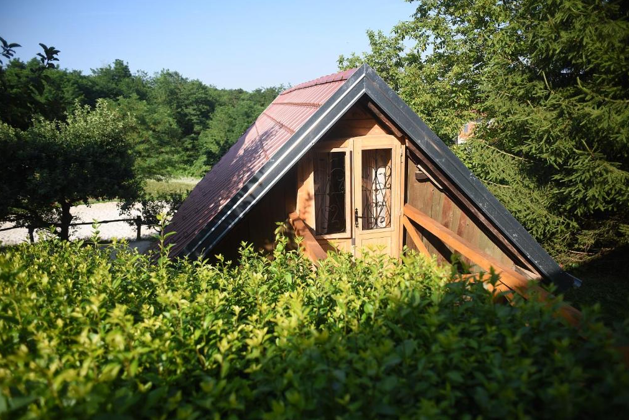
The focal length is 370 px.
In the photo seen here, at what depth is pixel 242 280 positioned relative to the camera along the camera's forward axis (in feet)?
8.81

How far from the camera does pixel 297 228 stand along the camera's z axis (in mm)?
4750

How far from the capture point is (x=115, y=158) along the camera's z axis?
13.7 meters

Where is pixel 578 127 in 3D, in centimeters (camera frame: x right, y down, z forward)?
(707, -220, 1000)

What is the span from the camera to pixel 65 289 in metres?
2.32

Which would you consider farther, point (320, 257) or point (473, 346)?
point (320, 257)

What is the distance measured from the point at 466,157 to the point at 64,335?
14035 mm

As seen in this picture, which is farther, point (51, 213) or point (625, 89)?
point (51, 213)

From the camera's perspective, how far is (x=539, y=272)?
4.43 metres

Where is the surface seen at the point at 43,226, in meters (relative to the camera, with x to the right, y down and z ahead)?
(-9.52, 0.59, 13.13)

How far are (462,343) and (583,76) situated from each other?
43.6ft

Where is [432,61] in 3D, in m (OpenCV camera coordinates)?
(5.53, -6.92, 17.47)

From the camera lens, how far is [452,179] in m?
4.23

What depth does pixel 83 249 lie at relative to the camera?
3110mm

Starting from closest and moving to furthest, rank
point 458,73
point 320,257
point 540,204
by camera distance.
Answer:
1. point 320,257
2. point 540,204
3. point 458,73

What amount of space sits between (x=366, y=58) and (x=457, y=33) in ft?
17.5

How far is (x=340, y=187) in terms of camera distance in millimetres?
5304

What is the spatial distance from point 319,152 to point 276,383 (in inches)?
146

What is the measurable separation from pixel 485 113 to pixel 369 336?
1542 centimetres

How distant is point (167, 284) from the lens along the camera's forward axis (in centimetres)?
257

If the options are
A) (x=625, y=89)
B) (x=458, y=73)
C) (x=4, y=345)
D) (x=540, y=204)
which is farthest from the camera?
(x=458, y=73)

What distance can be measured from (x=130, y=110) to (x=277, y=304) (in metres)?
30.6

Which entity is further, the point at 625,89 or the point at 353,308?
the point at 625,89
